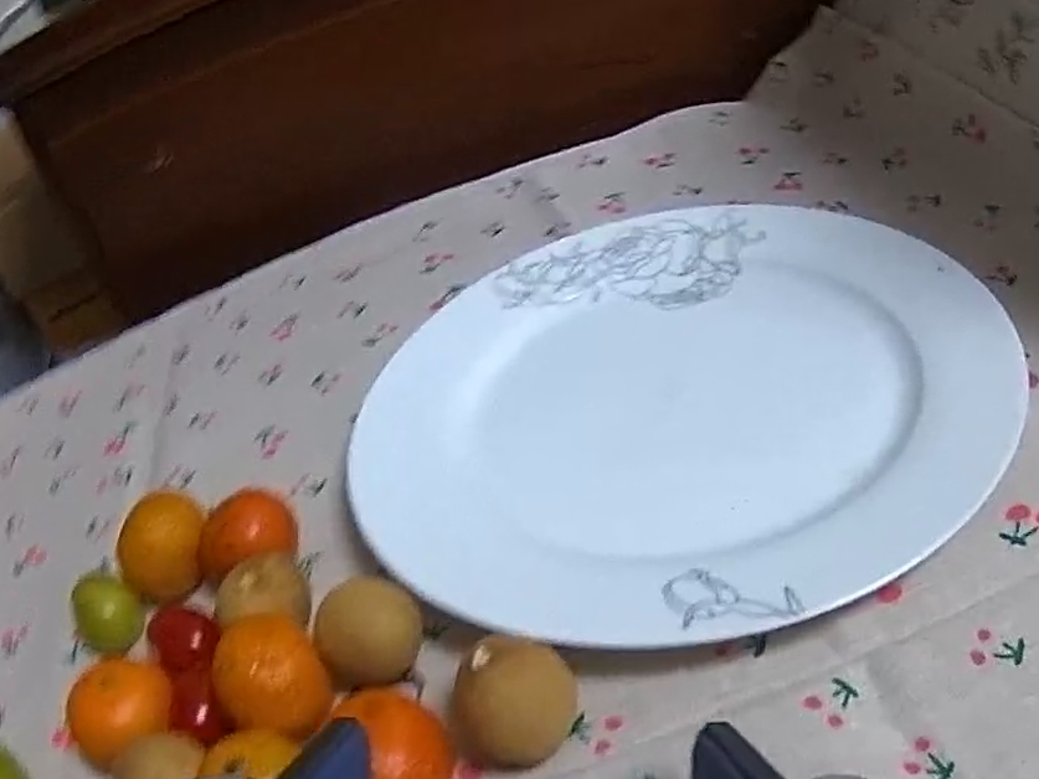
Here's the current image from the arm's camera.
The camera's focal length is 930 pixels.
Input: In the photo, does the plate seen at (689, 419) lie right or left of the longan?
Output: Right
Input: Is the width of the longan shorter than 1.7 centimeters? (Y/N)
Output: N
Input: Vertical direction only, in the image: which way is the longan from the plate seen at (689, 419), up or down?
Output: Down
